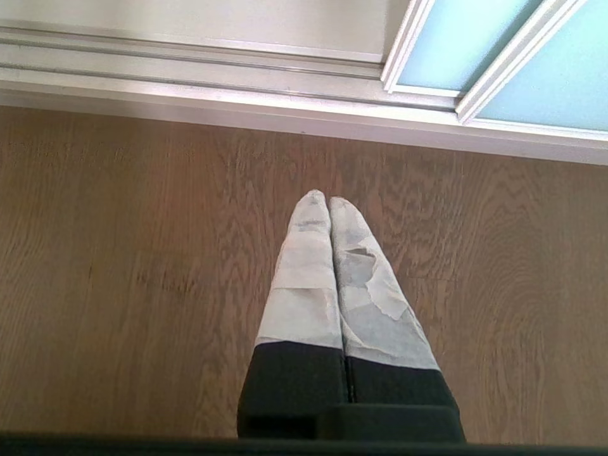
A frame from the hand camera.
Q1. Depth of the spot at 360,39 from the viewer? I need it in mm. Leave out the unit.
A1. 614

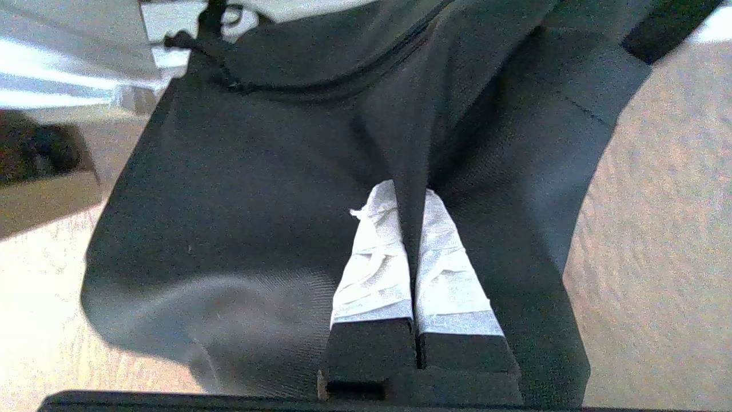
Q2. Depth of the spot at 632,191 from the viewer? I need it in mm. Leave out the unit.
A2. 604

